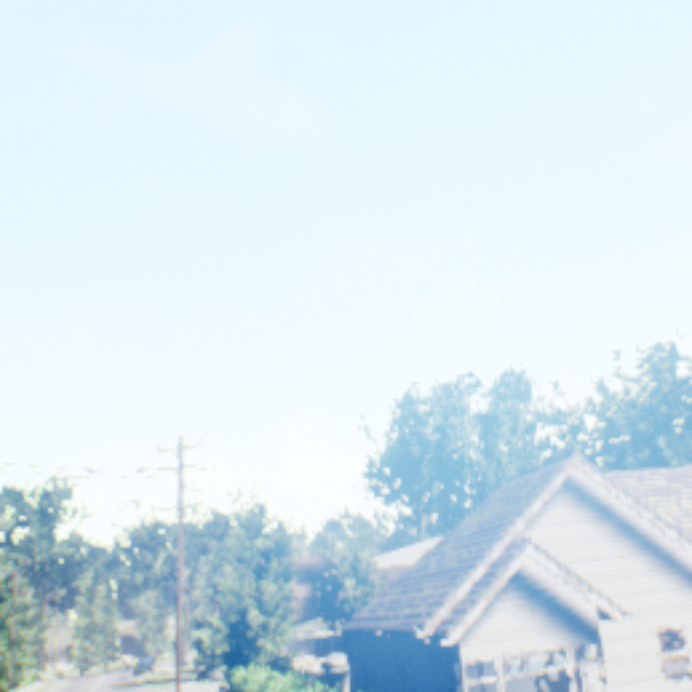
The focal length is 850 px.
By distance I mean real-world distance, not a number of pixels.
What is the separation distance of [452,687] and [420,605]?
2.70 metres

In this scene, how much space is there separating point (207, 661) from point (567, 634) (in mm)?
58947

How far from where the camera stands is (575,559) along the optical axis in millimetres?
25303

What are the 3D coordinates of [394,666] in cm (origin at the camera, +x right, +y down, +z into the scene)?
(177, 973, 2705)

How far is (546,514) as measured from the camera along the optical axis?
25531mm

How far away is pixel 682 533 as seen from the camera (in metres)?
25.7

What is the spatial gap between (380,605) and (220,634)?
163 ft

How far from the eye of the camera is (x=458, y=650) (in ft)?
75.3

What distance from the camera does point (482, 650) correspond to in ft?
75.1

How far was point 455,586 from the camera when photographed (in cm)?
2402

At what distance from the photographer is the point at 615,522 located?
2589 centimetres

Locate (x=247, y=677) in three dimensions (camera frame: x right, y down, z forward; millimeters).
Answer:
(-3985, 15068, 41838)

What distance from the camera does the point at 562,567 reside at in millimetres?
23309

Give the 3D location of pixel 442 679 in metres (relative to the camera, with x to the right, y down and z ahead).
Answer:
(2.84, 8.93, 23.62)

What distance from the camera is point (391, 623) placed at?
26.7m
